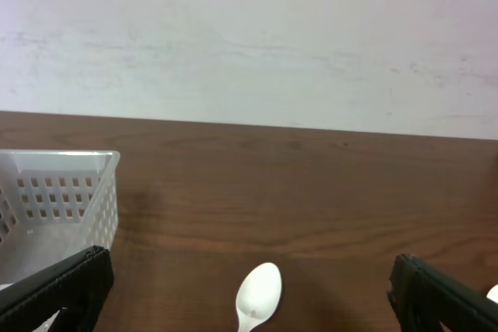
Prompt: If the camera pans left, will the white basket at pixel (37, 195) drift toward the middle of the frame?
[A] no
[B] yes
Response: [B] yes

Prompt: With pixel columns counted from the left edge, is the centre column minus the white basket at pixel (37, 195)'s column positive or negative?
[A] positive
[B] negative
Response: [A] positive

